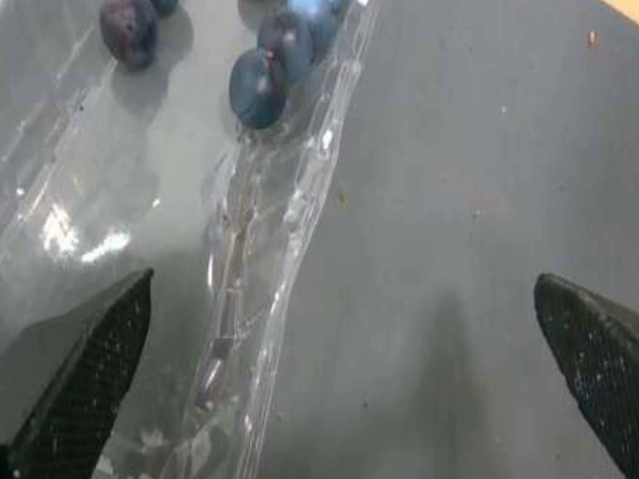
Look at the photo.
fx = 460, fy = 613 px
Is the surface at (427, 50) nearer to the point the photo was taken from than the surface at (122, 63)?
no
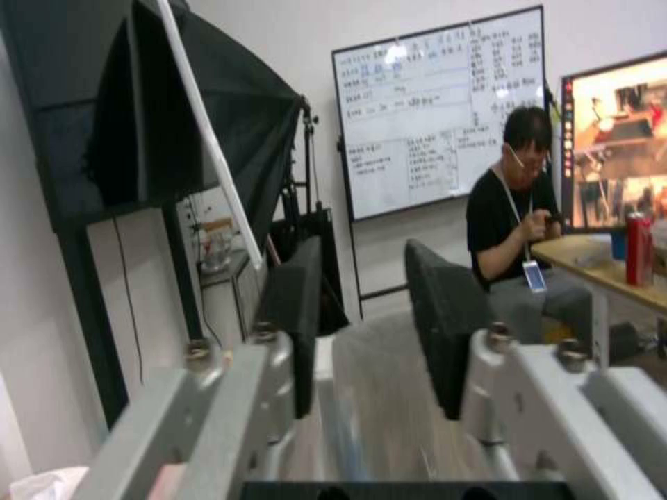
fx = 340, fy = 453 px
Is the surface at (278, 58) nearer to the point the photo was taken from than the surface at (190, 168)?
no
